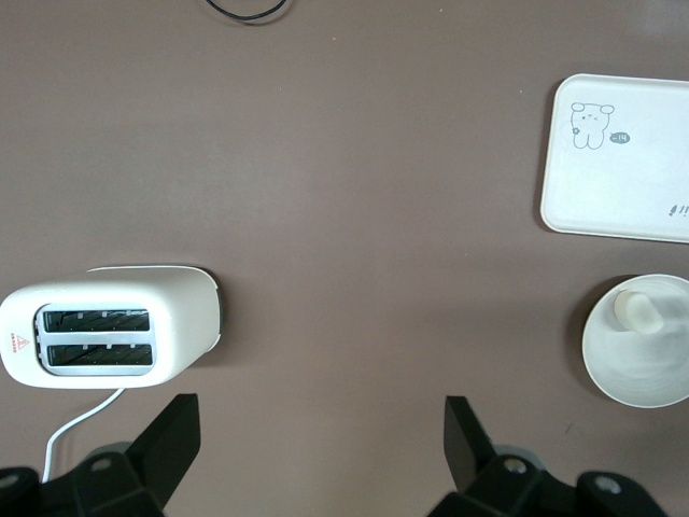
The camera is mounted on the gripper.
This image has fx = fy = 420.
**Question:** what depth is pixel (401,411) at
I need it in meters.
**Answer:** 0.651

**Question:** Give the depth of pixel (320,163) relative to the camera. I need it in meters.
**Answer:** 0.615

**Question:** Distance of pixel (270,483) relative to pixel (191,501)? I need it in meters.
**Answer:** 0.138

**Question:** Please tell me the depth of pixel (457,414) as seen from the camera. I need it in meters.
**Answer:** 0.134

**Question:** At what distance from the camera does pixel (476,246) appear? I need it in meters.
**Answer:** 0.620

**Question:** dist pixel (476,246) to pixel (401,411)? I need it in meters.
**Answer:** 0.281

**Question:** Tell me the distance from the viewpoint to pixel (270,483). I need it in meters.
**Answer:** 0.671

**Question:** Please tell me the depth of pixel (578,183) as seen from the camera. I need it in meters.
**Answer:** 0.601

